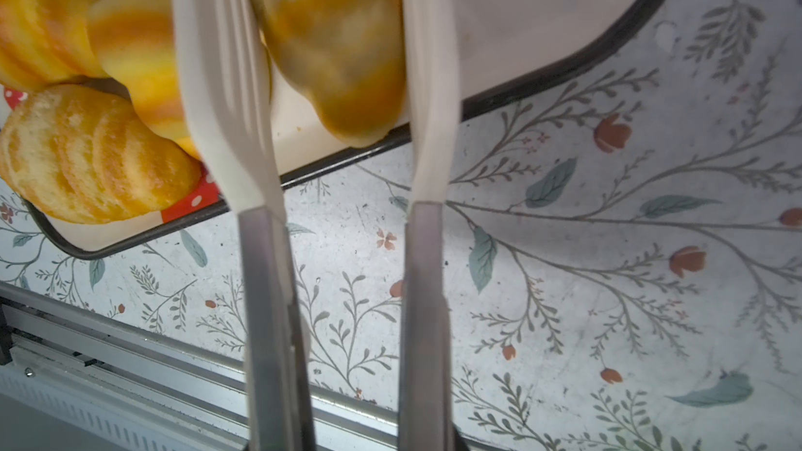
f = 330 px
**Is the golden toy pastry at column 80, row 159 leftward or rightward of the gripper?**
left

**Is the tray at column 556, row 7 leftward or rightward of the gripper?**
right

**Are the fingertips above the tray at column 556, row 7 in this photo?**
no

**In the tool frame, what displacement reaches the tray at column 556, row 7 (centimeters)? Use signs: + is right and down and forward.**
7.2, -10.3, 7.4

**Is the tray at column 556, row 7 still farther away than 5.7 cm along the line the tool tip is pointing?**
yes

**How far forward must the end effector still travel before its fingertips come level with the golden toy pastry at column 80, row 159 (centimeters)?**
9.2

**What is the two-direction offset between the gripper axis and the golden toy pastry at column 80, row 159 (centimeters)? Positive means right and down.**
-12.9, -4.8

